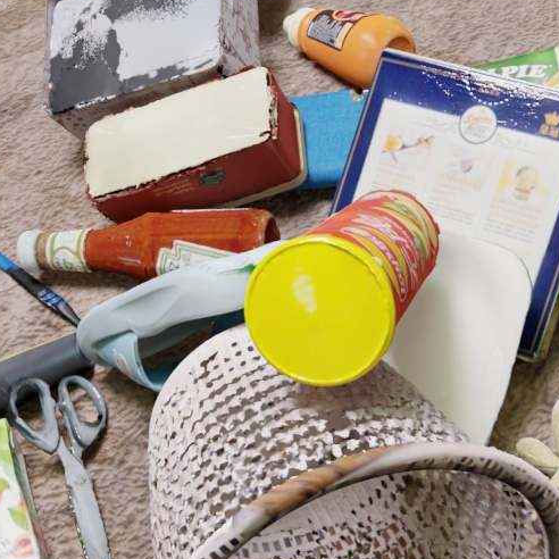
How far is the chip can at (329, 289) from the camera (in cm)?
57.8
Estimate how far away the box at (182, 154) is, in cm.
83.7
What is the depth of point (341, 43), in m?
0.924
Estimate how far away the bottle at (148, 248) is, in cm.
81.6
